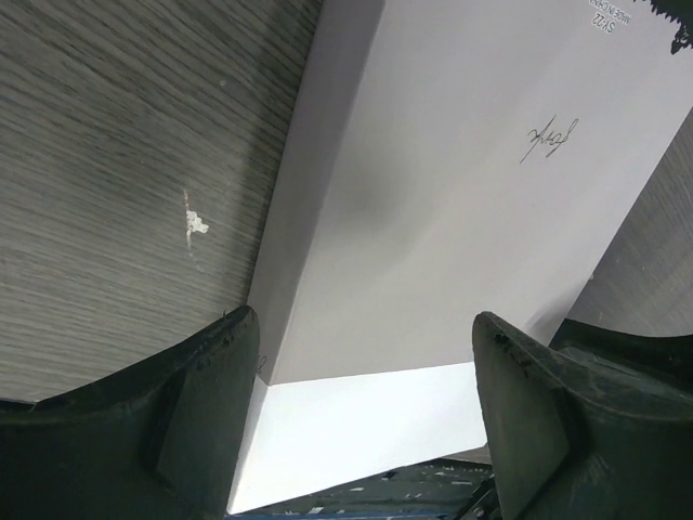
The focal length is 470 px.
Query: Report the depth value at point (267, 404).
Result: about 0.193 m
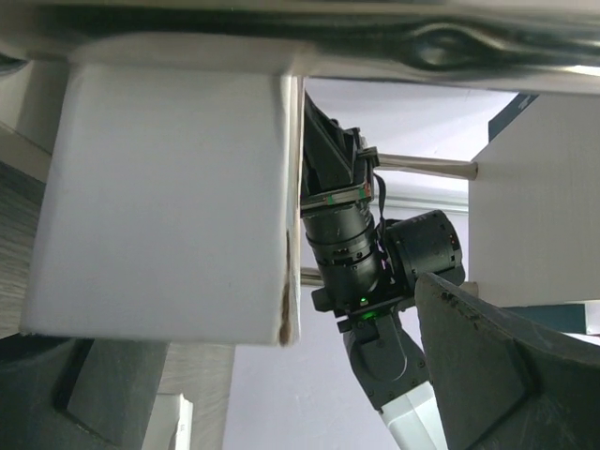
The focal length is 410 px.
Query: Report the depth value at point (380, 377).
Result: about 0.337 m
